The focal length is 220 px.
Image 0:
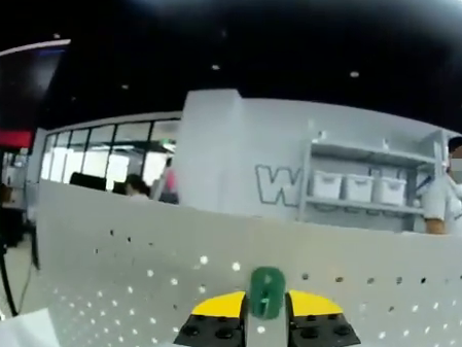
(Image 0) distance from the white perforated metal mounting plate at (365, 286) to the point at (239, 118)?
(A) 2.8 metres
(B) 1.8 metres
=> (A) 2.8 metres
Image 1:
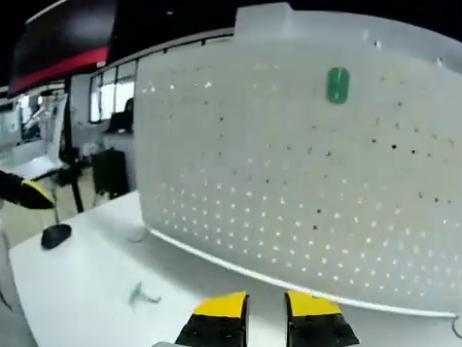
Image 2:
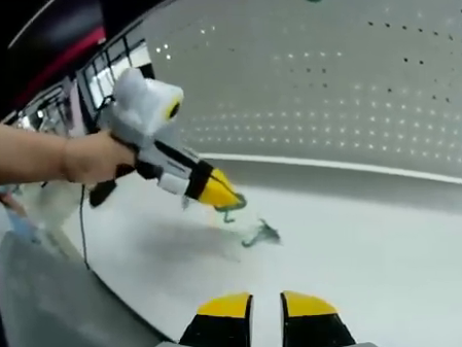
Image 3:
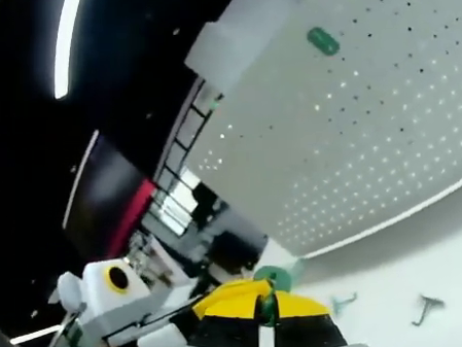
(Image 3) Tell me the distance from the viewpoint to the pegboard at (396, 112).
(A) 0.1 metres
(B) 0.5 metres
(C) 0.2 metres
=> (C) 0.2 metres
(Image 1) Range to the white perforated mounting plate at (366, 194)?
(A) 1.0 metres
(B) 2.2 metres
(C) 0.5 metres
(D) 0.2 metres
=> (D) 0.2 metres
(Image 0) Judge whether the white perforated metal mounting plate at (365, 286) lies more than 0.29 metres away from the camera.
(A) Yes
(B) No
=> (B) No
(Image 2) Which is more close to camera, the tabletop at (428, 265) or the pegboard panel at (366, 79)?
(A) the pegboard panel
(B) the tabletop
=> (B) the tabletop
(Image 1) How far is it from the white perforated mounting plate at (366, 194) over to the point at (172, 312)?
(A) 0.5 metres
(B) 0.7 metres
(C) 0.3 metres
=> (C) 0.3 metres
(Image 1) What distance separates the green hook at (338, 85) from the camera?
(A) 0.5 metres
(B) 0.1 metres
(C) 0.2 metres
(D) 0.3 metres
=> (C) 0.2 metres
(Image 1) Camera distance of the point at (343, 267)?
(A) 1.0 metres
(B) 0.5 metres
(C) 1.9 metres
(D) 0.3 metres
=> (D) 0.3 metres
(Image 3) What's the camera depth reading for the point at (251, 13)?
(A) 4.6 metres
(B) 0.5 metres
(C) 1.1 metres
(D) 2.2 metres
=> (D) 2.2 metres
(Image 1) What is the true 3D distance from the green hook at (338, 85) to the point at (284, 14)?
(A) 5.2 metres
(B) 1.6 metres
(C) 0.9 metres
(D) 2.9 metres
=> (D) 2.9 metres
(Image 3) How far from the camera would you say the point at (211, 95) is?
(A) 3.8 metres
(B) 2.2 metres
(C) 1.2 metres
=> (A) 3.8 metres
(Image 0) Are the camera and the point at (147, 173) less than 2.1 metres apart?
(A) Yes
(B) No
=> (B) No
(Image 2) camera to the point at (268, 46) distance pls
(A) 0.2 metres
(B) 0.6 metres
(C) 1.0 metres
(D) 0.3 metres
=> (D) 0.3 metres
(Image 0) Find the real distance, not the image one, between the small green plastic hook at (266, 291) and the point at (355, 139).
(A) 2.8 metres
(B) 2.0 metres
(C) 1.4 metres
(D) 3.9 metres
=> (A) 2.8 metres
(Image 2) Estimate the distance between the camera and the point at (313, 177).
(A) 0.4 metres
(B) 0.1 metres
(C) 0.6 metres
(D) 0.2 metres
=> (A) 0.4 metres
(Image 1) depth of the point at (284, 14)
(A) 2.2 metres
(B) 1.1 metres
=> (A) 2.2 metres
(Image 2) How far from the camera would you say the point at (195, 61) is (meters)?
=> 0.4 metres
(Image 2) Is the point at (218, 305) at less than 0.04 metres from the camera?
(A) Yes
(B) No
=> (B) No
